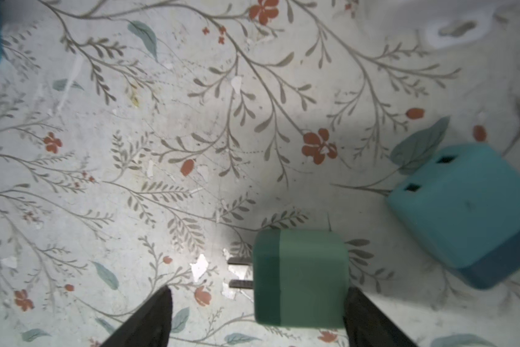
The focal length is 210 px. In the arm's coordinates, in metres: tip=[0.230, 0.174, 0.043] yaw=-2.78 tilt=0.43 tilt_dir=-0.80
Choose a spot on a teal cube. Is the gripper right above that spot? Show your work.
Teal cube: pixel (473, 211)
Going straight down, the gripper lands at: (258, 291)
Error right in the picture ≈ 0.086 m
Error up in the picture ≈ 0.039 m
Picture right, in the arm's axes = (cos(yaw), sin(yaw)) = (cos(-2.78), sin(-2.78)) = (-0.935, -0.354)
Picture up, in the arm's axes = (-sin(yaw), cos(yaw)) = (0.354, -0.935)
Move = error right · picture right + error up · picture up = 0.086 · (-0.935, -0.354) + 0.039 · (0.354, -0.935) = (-0.067, -0.067) m
Goal = tip + move = (0.230, 0.174) + (-0.067, -0.067) = (0.163, 0.107) m
Length of the move = √((-0.067)² + (-0.067)²) = 0.095 m
Lined up (within 0.02 m)? 0.095 ≥ 0.02, so no
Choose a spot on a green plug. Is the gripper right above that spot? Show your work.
Green plug: pixel (300, 278)
Going straight down, the gripper lands at: (258, 291)
Error right in the picture ≈ 0.020 m
Error up in the picture ≈ 0.006 m
Picture right, in the arm's axes = (cos(yaw), sin(yaw)) = (cos(-2.78), sin(-2.78)) = (-0.935, -0.354)
Picture up, in the arm's axes = (-sin(yaw), cos(yaw)) = (0.354, -0.935)
Move = error right · picture right + error up · picture up = 0.020 · (-0.935, -0.354) + 0.006 · (0.354, -0.935) = (-0.017, -0.013) m
Goal = tip + move = (0.230, 0.174) + (-0.017, -0.013) = (0.213, 0.161) m
Length of the move = √((-0.017)² + (-0.013)²) = 0.021 m
Lined up (within 0.02 m)? 0.021 ≥ 0.02, so no
